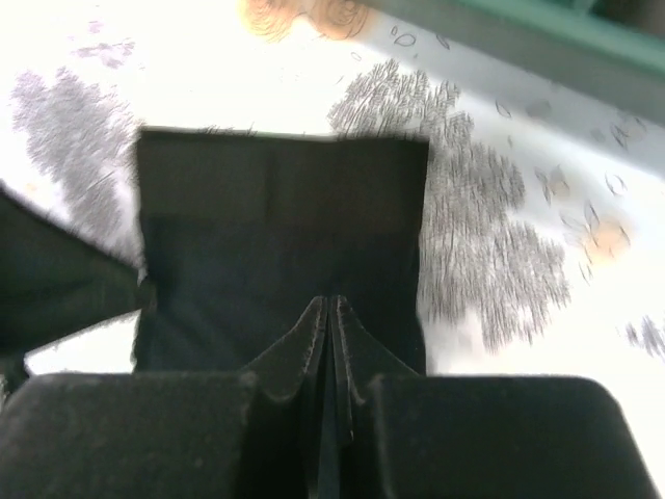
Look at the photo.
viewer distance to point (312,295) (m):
0.20
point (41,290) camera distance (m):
0.18
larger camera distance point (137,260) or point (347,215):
point (137,260)
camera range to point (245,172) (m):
0.20
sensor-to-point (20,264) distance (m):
0.17
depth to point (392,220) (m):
0.18
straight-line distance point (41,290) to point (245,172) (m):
0.11
